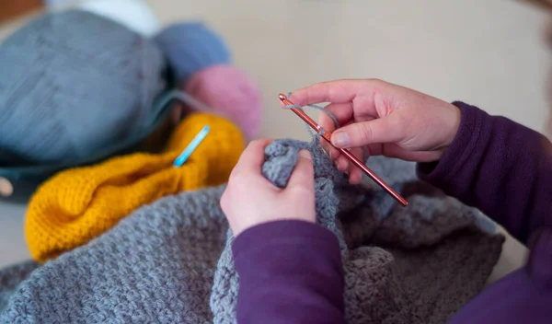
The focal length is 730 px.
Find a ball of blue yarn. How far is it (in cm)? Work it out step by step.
Position in the image: (191, 48)
Edge pixels: (154, 40), (230, 55)
Size in the image = sqrt((230 - 154)^2 + (55 - 40)^2) = 77 px
Actual size ≈ 9.2 cm
Depth = focal length * actual size / size in the image = 730 * 9.2 / 77 = 87.2 cm
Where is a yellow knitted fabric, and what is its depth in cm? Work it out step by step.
Position in the image: (126, 185)
Edge pixels: (25, 233), (240, 133)
Size in the image = sqrt((240 - 25)^2 + (233 - 133)^2) = 237 px
Actual size ≈ 21.8 cm
Depth = focal length * actual size / size in the image = 730 * 21.8 / 237 = 67.1 cm
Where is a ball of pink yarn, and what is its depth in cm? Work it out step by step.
Position in the image: (228, 96)
Edge pixels: (197, 72), (260, 120)
Size in the image = sqrt((260 - 197)^2 + (120 - 72)^2) = 79 px
Actual size ≈ 9.1 cm
Depth = focal length * actual size / size in the image = 730 * 9.1 / 79 = 84.1 cm
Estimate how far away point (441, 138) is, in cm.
61.6
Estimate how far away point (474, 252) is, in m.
0.665
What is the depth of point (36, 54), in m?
0.726
